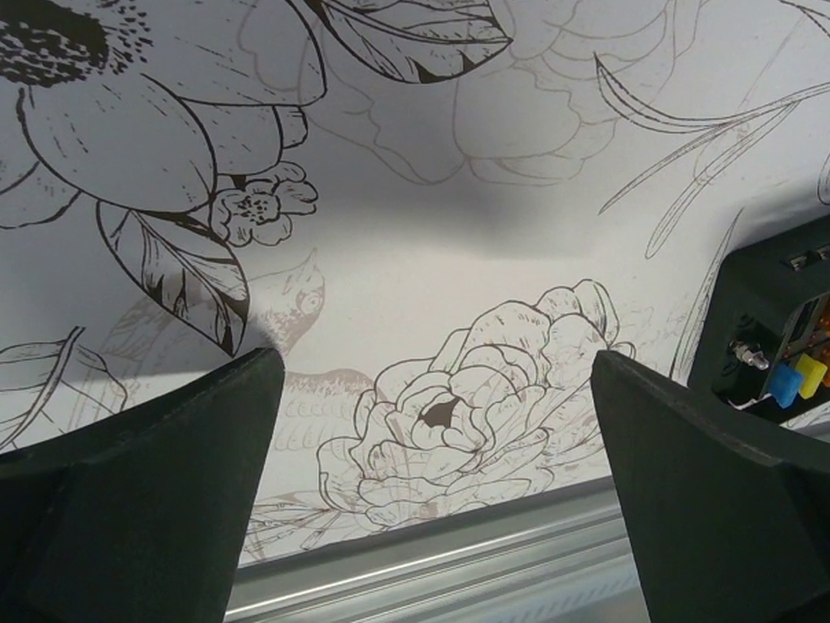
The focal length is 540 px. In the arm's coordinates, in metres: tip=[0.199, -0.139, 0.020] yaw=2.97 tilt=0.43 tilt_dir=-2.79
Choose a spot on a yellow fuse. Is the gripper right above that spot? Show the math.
Yellow fuse: pixel (811, 367)
Going straight down, the gripper lands at: (398, 321)
Error right in the picture: about 0.166 m
Error up in the picture: about -0.054 m
Picture right, in the arm's axes = (cos(yaw), sin(yaw)) = (cos(2.97), sin(2.97)) = (-0.985, 0.171)
Picture up, in the arm's axes = (-sin(yaw), cos(yaw)) = (-0.171, -0.985)
Move = error right * picture right + error up * picture up = 0.166 * (-0.985, 0.171) + (-0.054) * (-0.171, -0.985) = (-0.154, 0.082) m
Target = tip + move = (0.199, -0.139) + (-0.154, 0.082) = (0.045, -0.057) m
Distance to move = sqrt((-0.154)^2 + 0.082^2) = 0.174 m
Lined up (within 0.02 m)? 0.174 >= 0.02, so no
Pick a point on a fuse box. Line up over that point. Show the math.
Fuse box: pixel (789, 344)
Going straight down, the gripper lands at: (398, 321)
Error right in the picture: about 0.151 m
Error up in the picture: about -0.039 m
Picture right, in the arm's axes = (cos(yaw), sin(yaw)) = (cos(2.97), sin(2.97)) = (-0.985, 0.171)
Picture up, in the arm's axes = (-sin(yaw), cos(yaw)) = (-0.171, -0.985)
Move = error right * picture right + error up * picture up = 0.151 * (-0.985, 0.171) + (-0.039) * (-0.171, -0.985) = (-0.142, 0.064) m
Target = tip + move = (0.199, -0.139) + (-0.142, 0.064) = (0.057, -0.075) m
Distance to move = sqrt((-0.142)^2 + 0.064^2) = 0.156 m
Lined up already (within 0.02 m)? 0.156 >= 0.02, so no
